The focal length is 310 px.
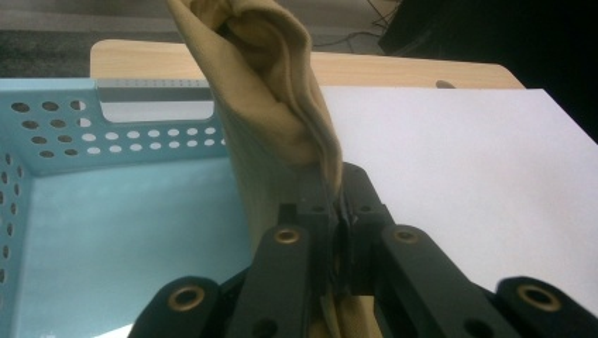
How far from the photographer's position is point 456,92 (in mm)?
510

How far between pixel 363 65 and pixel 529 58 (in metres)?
0.932

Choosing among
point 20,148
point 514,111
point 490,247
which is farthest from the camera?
point 514,111

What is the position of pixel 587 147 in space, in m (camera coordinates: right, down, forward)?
(0.516, -0.039, 0.544)

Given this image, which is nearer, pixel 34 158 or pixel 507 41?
pixel 34 158

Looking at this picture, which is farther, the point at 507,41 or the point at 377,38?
the point at 377,38

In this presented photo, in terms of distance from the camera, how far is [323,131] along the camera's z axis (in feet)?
0.314

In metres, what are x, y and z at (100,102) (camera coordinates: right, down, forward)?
(-0.139, -0.047, 0.212)

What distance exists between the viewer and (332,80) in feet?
1.505

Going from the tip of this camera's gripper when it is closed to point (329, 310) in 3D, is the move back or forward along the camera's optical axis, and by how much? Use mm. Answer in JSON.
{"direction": "back", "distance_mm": 28}

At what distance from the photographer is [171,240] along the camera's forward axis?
24.3 cm

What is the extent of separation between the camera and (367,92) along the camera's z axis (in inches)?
17.07

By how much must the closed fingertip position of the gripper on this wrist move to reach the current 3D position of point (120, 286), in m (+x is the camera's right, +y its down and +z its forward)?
(-0.136, 0.076, 0.102)

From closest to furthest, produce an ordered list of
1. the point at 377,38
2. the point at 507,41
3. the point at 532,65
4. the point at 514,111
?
1. the point at 514,111
2. the point at 532,65
3. the point at 507,41
4. the point at 377,38

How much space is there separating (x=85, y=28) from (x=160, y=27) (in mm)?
283

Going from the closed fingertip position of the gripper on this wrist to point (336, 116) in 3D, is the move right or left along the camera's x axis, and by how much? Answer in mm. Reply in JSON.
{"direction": "right", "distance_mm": 37}

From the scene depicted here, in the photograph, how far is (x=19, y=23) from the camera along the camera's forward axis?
1137mm

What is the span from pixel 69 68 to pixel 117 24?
0.316 metres

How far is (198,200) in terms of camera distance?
267 mm

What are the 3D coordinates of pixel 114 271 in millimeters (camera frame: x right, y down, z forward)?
(-133, 74, 220)

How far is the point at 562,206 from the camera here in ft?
1.401

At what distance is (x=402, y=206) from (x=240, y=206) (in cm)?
17.9

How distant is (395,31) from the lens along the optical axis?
1.537 m

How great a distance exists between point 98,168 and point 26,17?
1387 mm

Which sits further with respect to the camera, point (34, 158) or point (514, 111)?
point (514, 111)

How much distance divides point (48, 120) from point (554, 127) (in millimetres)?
722

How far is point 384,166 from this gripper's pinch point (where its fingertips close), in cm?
26.7
